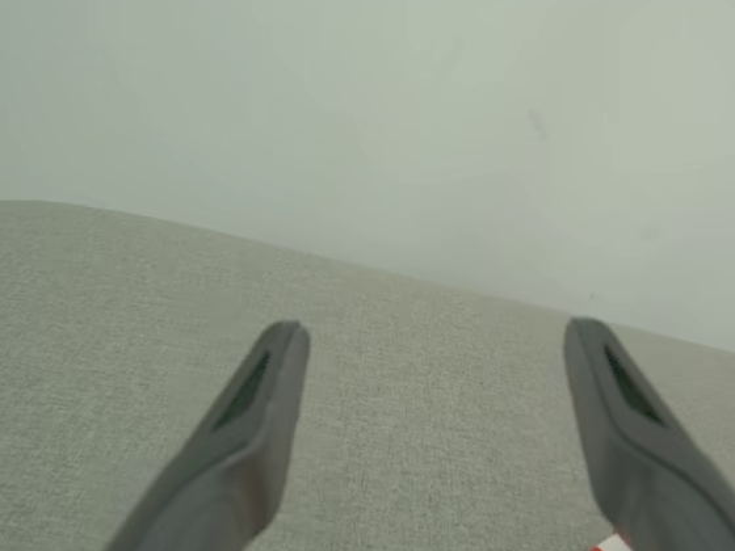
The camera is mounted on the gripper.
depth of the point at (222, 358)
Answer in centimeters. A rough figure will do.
Close to 30 cm.
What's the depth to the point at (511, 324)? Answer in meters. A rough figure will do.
0.36 m or so.
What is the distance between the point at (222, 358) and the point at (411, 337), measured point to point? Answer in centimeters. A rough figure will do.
Roughly 9 cm in a straight line.
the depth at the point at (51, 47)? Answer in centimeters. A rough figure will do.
Approximately 58 cm.
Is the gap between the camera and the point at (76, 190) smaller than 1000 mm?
yep
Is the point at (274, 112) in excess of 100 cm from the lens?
nope
